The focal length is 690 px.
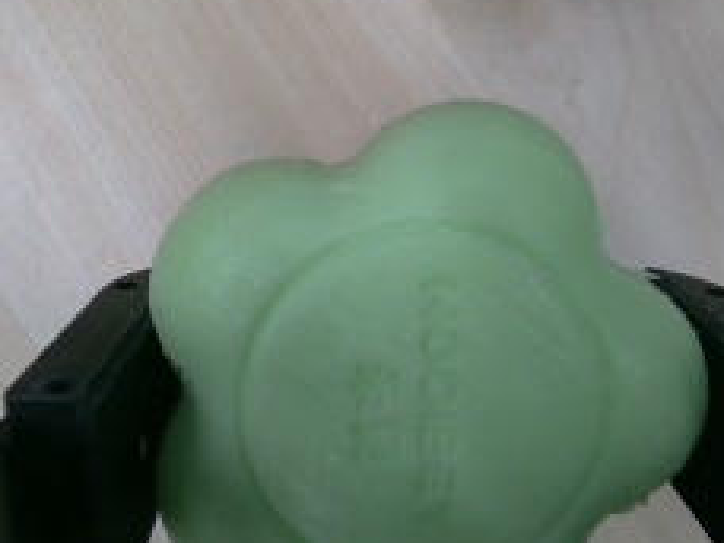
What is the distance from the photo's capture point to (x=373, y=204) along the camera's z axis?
0.068m

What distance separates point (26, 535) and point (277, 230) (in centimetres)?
3.8

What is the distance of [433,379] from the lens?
0.218 feet

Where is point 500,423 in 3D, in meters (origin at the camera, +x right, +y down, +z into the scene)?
(0.013, 0.015, 0.067)

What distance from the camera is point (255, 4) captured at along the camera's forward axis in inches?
6.10

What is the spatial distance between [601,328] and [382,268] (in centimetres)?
2.4

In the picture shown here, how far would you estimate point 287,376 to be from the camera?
0.068 m

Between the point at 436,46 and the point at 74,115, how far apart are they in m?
0.084

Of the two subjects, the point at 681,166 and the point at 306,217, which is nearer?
the point at 306,217

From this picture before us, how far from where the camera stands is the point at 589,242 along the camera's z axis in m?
0.072

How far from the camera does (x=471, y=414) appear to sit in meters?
0.067

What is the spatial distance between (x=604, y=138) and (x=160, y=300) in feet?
0.386

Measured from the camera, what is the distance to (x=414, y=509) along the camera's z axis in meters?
0.068

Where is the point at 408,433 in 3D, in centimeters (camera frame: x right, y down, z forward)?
(0.4, 1.6, 6.7)

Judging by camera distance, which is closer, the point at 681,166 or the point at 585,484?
the point at 585,484

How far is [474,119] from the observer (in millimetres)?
71

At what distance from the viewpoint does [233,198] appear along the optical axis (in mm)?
71

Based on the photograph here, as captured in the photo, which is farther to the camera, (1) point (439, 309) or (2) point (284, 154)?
(2) point (284, 154)

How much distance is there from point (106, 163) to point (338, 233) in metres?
0.107

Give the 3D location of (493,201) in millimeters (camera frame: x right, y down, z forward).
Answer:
(13, -7, 67)
